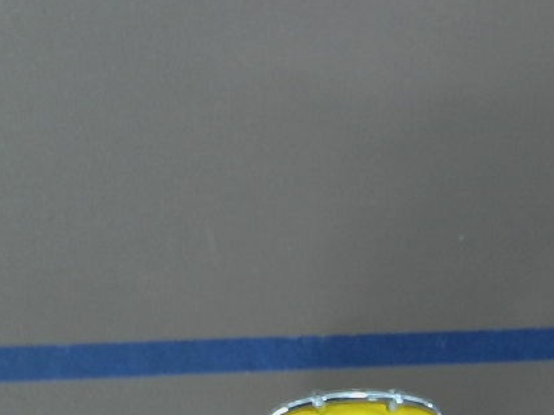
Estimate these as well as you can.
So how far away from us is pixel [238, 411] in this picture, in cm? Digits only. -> 17.7
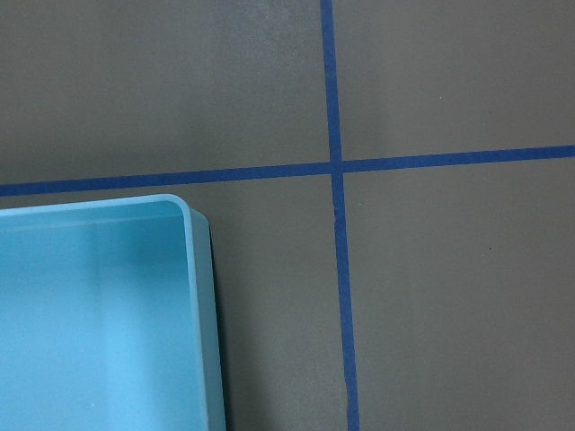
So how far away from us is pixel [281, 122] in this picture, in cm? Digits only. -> 35.8
